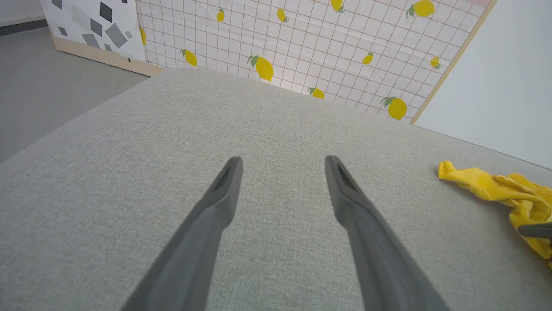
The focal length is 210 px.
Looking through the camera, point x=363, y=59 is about 80.2 cm away.
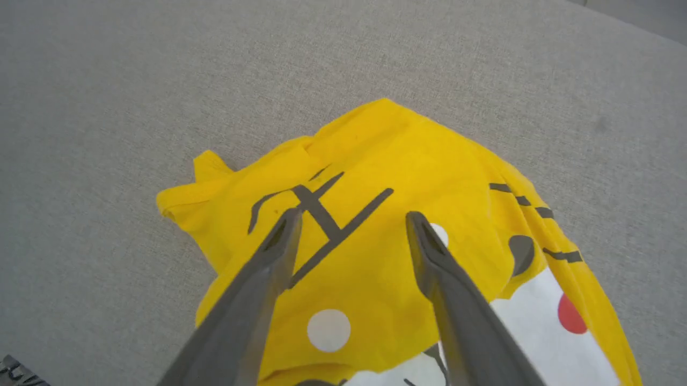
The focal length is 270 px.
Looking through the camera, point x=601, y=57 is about 20.4 cm away.
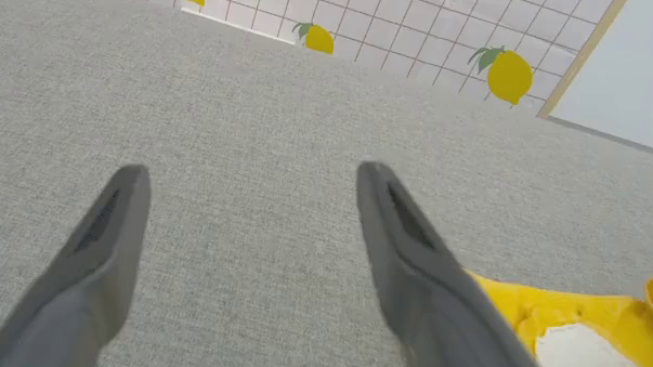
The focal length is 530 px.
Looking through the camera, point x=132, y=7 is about 41.1 cm away.
